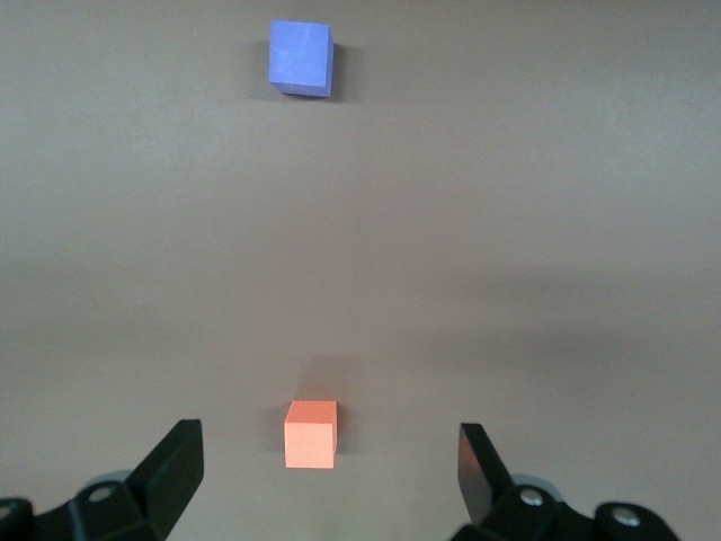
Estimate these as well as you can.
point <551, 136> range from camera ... 0.52 meters.
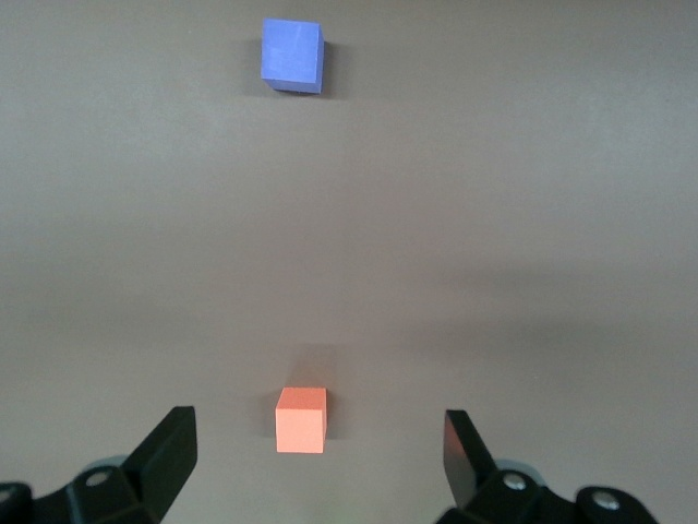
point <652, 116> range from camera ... 0.51 meters.
